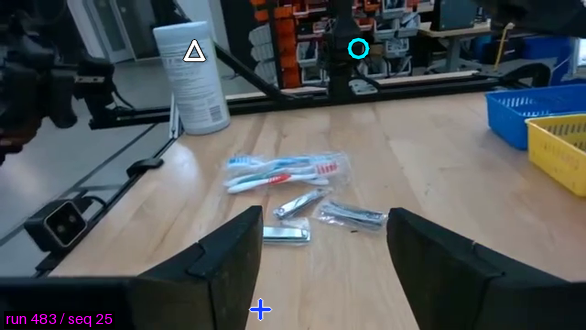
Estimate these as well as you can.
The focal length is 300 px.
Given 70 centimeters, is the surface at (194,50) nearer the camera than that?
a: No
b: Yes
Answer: b
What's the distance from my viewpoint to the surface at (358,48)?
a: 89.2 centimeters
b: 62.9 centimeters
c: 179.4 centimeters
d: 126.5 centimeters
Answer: b
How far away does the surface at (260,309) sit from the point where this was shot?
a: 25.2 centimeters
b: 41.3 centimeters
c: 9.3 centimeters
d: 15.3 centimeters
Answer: a
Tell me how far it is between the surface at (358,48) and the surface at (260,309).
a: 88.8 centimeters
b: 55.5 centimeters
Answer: b
